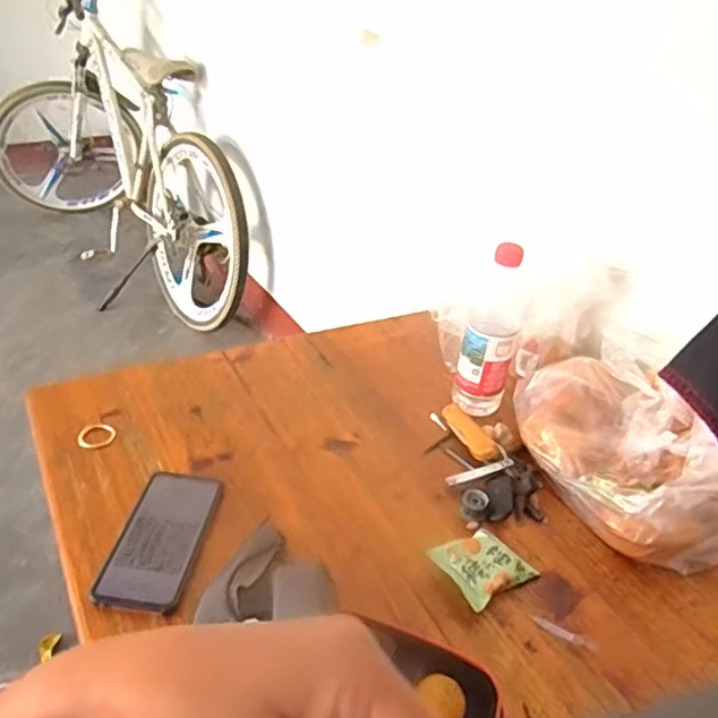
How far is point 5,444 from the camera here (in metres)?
1.586

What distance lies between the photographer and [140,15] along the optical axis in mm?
2452

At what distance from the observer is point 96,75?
7.899 feet

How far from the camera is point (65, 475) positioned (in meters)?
0.705

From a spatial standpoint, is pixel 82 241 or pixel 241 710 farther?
pixel 82 241

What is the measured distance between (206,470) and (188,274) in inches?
57.83

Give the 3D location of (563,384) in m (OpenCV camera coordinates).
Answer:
(0.240, 0.030, 0.771)

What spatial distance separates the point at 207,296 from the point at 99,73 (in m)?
0.980

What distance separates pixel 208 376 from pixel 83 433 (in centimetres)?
17.9

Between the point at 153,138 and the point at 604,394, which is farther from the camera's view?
the point at 153,138

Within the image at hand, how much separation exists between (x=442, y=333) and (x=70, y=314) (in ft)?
5.128

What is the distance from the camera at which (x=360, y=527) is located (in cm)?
67.6

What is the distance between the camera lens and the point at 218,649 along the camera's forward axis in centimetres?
21.9

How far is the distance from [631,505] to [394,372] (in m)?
0.382

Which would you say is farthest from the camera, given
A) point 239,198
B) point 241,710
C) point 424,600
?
point 239,198

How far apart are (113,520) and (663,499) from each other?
53.0cm

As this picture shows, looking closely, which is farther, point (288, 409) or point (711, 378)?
point (288, 409)

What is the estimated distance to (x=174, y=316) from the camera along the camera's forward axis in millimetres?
2136

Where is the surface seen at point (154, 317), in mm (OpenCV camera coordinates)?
(-669, -135, 2151)

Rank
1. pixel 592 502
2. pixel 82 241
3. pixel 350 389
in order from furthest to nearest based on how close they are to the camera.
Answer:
pixel 82 241, pixel 350 389, pixel 592 502

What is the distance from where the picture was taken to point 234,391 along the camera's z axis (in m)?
0.853

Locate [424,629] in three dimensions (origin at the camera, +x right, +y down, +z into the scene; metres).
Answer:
(0.058, 0.239, 0.581)

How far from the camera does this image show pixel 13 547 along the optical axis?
1344mm
